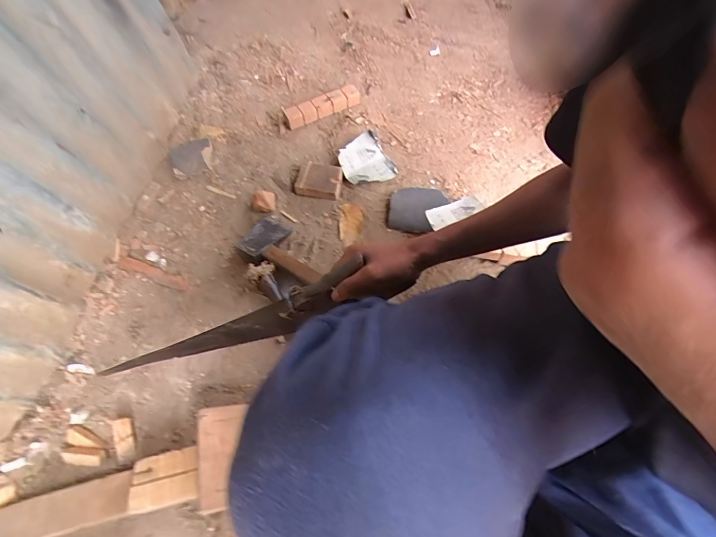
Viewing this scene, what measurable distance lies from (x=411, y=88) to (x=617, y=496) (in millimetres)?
895

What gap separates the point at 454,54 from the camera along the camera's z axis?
933 mm

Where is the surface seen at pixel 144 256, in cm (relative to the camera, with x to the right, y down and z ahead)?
(-42.9, -2.4, 71.9)

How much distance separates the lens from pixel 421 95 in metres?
0.884

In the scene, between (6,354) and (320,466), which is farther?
(6,354)

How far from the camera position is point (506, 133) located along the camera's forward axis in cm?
83.0

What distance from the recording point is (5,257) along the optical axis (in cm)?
54.6

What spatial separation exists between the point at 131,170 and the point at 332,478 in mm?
809

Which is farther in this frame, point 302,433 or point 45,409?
point 45,409

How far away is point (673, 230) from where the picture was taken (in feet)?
0.209

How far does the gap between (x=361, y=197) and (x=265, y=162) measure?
0.237 m

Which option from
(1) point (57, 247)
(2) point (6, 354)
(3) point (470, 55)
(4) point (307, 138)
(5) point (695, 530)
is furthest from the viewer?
(3) point (470, 55)

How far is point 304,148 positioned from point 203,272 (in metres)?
0.362

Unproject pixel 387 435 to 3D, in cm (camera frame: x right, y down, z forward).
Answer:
(1.0, 5.8, 12.3)

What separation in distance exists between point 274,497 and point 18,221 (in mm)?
688

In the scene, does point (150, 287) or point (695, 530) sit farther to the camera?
point (150, 287)

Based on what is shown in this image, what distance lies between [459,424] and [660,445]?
0.644 feet

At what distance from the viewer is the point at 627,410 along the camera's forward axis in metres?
0.234

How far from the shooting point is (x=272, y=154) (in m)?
0.820

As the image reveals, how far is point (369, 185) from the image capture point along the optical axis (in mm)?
784

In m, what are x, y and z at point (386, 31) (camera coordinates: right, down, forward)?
(0.077, -0.654, 0.987)

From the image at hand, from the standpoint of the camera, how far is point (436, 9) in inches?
40.70

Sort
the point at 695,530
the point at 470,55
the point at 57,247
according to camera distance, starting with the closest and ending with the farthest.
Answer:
the point at 695,530 < the point at 57,247 < the point at 470,55
